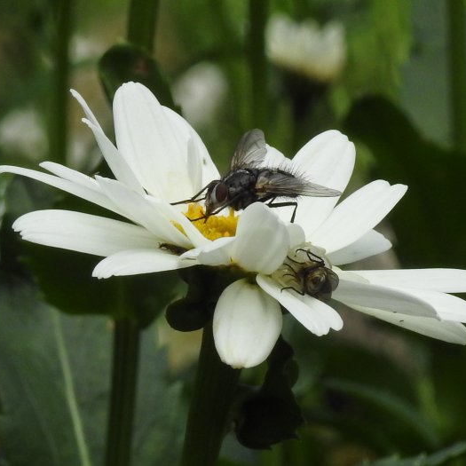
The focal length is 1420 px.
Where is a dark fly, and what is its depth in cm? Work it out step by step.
Position in the image: (256, 181)
Endpoints: (174, 202), (339, 192)
Span in pixels = sqrt((339 - 174)**2 + (202 - 192)**2) = 165 px
Physical span ~ 1.2 cm
Distance = focal length * physical span / span in pixels = 1420 * 1.2 / 165 = 10.3 cm
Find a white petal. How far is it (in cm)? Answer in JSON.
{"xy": [439, 280], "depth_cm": 9.6}
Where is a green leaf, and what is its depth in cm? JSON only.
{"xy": [433, 196], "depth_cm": 15.0}
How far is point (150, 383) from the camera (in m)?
0.132
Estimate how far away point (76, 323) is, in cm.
13.2
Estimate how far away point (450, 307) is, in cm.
9.1
